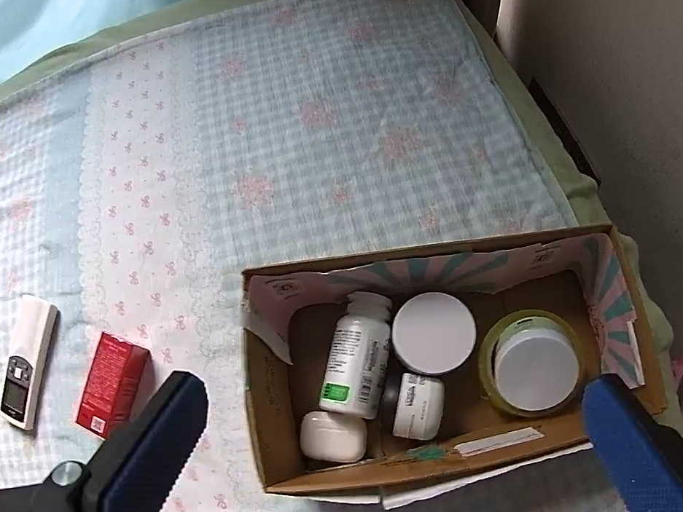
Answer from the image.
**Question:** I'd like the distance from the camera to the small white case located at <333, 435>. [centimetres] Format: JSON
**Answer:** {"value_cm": 36.0}

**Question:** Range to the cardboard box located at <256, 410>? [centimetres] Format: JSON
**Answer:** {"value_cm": 30.7}

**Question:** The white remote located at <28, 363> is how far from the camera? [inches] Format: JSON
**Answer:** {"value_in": 14.8}

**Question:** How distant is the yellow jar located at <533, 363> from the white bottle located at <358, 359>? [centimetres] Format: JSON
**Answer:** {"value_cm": 14.2}

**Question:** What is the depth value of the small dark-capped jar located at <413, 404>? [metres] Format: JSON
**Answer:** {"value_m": 0.343}

